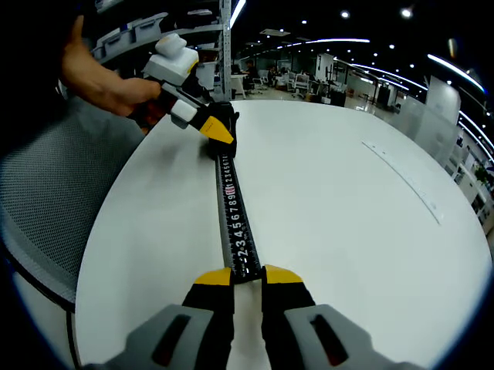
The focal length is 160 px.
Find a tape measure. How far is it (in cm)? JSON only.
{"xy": [241, 257], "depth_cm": 12.0}
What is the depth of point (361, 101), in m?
4.103
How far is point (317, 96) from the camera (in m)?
3.799
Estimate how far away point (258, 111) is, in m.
0.487
